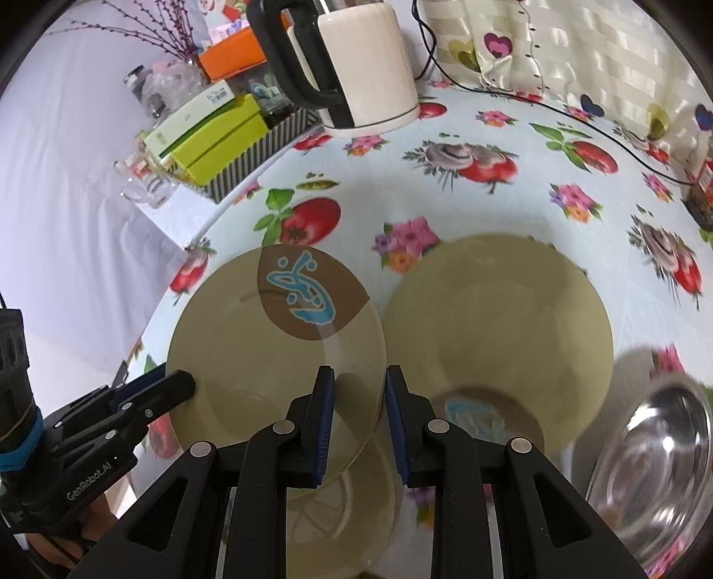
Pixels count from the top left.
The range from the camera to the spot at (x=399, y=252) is 0.206 metres.
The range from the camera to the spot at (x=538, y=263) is 0.152 metres.
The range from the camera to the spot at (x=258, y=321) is 0.156 metres.
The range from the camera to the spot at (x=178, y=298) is 0.272 metres.
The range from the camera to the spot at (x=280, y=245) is 0.161 metres.
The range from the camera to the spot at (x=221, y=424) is 0.135 metres.
